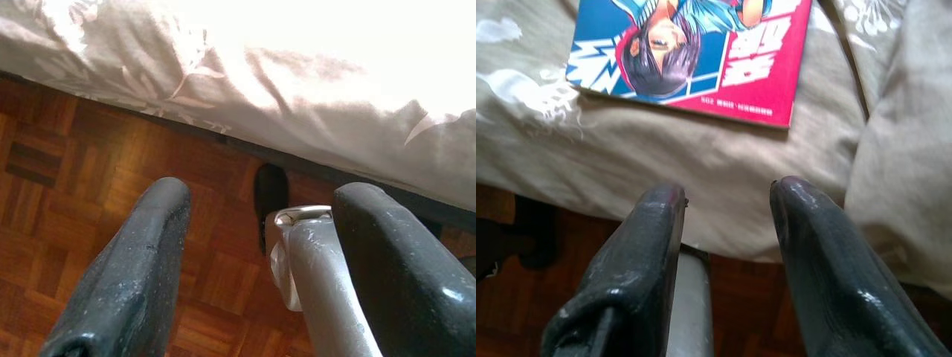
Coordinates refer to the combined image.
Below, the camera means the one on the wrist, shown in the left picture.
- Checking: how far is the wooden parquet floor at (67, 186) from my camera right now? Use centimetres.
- 74.5 centimetres
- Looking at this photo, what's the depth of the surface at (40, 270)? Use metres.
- 0.766 metres
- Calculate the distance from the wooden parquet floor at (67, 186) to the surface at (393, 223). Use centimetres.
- 81.6 centimetres
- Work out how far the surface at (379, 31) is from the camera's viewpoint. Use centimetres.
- 21.2 centimetres
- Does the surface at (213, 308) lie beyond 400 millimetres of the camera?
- yes
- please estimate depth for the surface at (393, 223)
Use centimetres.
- 7.1 centimetres
